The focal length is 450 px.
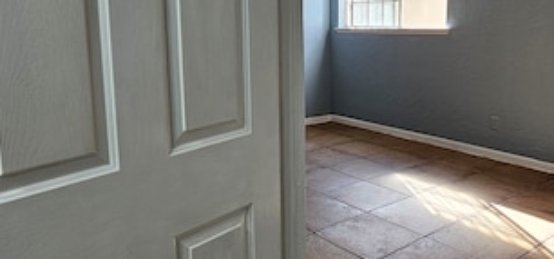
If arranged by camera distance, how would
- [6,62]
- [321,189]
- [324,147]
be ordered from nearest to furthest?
[6,62]
[321,189]
[324,147]

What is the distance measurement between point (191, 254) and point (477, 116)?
3.77 metres

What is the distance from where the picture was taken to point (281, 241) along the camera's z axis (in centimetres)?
122

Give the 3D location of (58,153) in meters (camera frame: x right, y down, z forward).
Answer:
(-0.35, 0.03, 0.75)

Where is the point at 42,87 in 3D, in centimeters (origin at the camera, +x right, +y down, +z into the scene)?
(-37, -7, 72)

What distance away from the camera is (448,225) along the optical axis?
2.86 metres

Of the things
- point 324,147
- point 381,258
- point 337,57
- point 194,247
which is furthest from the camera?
point 337,57

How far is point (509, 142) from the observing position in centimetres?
393

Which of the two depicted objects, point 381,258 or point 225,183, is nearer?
point 225,183

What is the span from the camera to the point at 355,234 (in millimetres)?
2797

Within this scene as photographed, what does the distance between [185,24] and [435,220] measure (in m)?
2.52

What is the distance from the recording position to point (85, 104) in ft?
2.51

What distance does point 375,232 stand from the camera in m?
2.81

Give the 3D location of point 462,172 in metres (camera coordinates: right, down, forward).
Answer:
(1.57, 0.36, 3.76)

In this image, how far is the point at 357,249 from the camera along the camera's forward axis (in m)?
2.63

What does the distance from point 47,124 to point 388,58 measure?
4.46m

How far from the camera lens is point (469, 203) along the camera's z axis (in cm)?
316

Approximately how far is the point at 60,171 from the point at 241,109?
397 millimetres

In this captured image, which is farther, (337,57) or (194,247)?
(337,57)

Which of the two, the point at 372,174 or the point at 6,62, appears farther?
the point at 372,174

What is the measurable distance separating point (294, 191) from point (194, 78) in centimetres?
46

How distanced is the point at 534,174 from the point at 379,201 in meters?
1.46

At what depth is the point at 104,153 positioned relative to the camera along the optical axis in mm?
805
